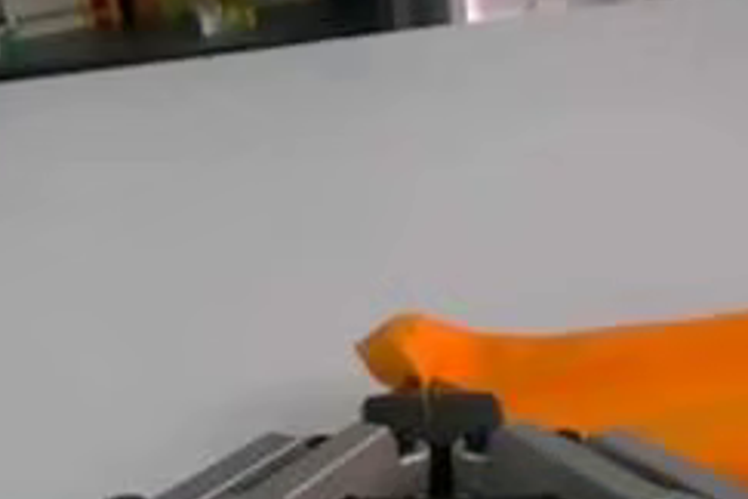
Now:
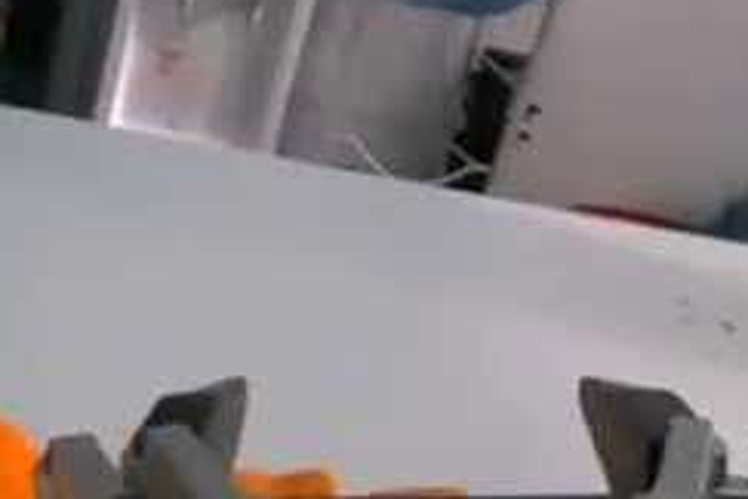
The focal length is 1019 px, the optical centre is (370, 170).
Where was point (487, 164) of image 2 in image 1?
out of view
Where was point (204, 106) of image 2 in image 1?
out of view
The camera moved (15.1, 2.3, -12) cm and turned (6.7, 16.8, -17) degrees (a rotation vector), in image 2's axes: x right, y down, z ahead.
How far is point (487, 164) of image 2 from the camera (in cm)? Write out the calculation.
Match in image 1: out of view, so can't triangulate
Estimated depth: about 195.6 cm
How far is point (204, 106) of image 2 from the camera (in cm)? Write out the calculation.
Match in image 1: out of view, so can't triangulate
Estimated depth: about 163.9 cm
